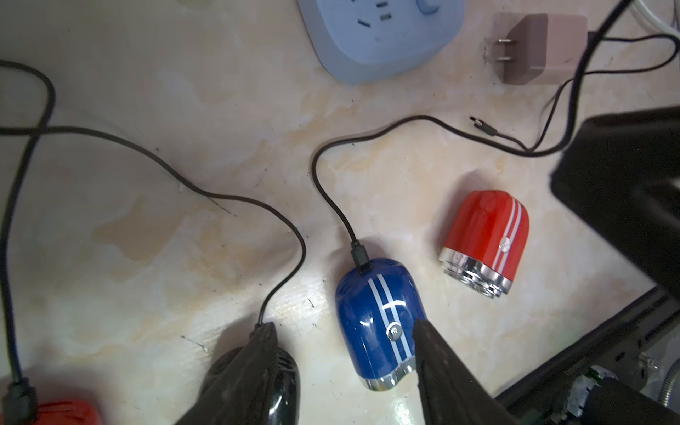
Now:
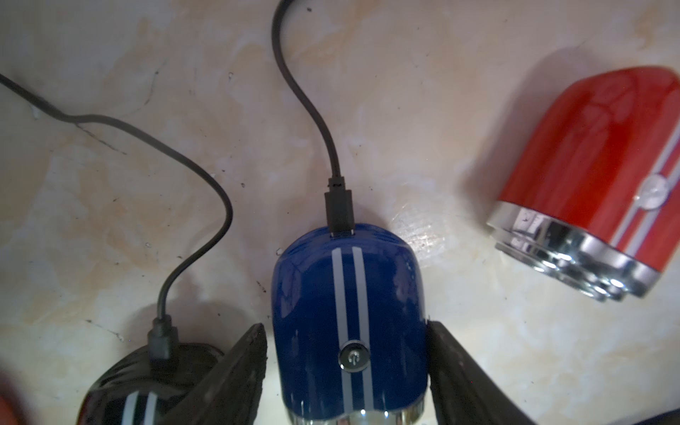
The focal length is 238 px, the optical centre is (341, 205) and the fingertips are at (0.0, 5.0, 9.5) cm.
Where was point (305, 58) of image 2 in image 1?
[348, 168]
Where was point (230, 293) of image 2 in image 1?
[289, 309]
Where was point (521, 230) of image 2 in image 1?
[456, 262]
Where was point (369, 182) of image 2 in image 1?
[379, 235]
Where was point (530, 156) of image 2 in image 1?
[457, 225]
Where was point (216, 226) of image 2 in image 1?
[289, 263]
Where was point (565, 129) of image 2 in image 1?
[471, 213]
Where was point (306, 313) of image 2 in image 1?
[363, 312]
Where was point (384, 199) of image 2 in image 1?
[387, 245]
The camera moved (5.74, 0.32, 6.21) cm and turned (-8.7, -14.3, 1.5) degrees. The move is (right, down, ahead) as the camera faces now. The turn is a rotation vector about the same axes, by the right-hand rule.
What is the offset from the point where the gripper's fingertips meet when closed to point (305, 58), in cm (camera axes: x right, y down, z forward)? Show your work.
Same point in image 1: (348, 168)
Lens distortion: small
Without the rotation = (348, 168) rotated by (8.7, 14.3, -1.5) degrees = (409, 126)
Disparity in x = 409 - 305 = 104 px
Pixels from centre = 409 - 341 = 68 px
Depth = (focal length × move right - pixels from centre × move ahead) / disparity = (238 × 5.74 - 68 × 6.21) / 104 = (1366.12 - 422.28) / 104 = 943.84 / 104 = 9.1 cm
Right of the camera ≈ -1.4 cm
Down from the camera ≈ -5.3 cm
From the fingertips = (right, down, depth) - fingertips = (-1.4, -5.3, 9.1) - (0.0, 5.0, 9.5) = (-1.4, -10.3, -0.4) cm
Is that point where the fingertips would close? no
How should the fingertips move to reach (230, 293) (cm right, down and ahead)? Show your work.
Same point in image 1: (289, 309)
Lens distortion: small
Without the rotation = (289, 309) rotated by (8.7, 14.3, -1.5) degrees = (352, 267)
Disparity in x = 352 - 230 = 122 px
Pixels from centre = 352 - 341 = 11 px
Depth = (focal length × move right - pixels from centre × move ahead) / disparity = (238 × 5.74 - 11 × 6.21) / 122 = (1366.12 - 68.31) / 122 = 1297.81 / 122 = 10.6 cm
Right of the camera ≈ -5.0 cm
Down from the camera ≈ 3.7 cm
From the fingertips = (right, down, depth) - fingertips = (-5.0, 3.7, 10.6) - (0.0, 5.0, 9.5) = (-5.0, -1.3, 1.1) cm
Is that point where the fingertips would close? no
